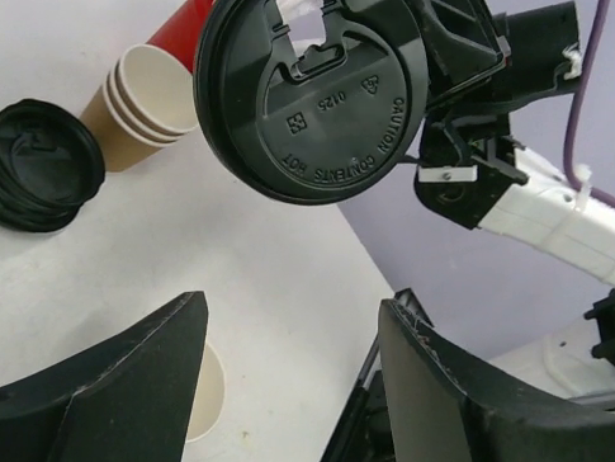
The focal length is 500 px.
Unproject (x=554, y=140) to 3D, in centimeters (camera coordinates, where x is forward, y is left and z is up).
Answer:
(70.8, -35.0, 12.8)

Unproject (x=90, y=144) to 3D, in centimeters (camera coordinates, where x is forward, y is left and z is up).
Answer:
(43.4, 18.8, 7.5)

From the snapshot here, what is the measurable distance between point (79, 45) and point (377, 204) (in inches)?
20.02

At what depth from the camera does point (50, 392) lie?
2.96 inches

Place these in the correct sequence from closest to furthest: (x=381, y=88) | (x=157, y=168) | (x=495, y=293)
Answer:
(x=381, y=88) → (x=157, y=168) → (x=495, y=293)

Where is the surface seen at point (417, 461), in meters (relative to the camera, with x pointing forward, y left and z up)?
(0.095, -0.021, -0.045)

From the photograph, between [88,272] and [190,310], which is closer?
[190,310]

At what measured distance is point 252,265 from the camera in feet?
2.064

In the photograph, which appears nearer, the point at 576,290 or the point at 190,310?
the point at 190,310

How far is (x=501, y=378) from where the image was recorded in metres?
0.086

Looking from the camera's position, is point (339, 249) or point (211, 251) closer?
point (211, 251)

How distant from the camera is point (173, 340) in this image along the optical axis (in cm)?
11.6

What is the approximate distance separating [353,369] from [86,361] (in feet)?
2.130

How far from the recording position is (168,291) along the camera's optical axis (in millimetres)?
516

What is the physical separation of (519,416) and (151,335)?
0.243 ft

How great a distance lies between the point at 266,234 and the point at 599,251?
40.5 cm

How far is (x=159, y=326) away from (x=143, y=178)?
0.468 meters

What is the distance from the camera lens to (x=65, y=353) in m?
0.414

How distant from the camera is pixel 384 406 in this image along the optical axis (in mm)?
672

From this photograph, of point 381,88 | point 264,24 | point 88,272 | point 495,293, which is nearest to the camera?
point 264,24

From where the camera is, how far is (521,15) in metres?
0.312

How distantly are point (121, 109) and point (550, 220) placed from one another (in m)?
0.361

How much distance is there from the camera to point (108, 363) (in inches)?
3.55
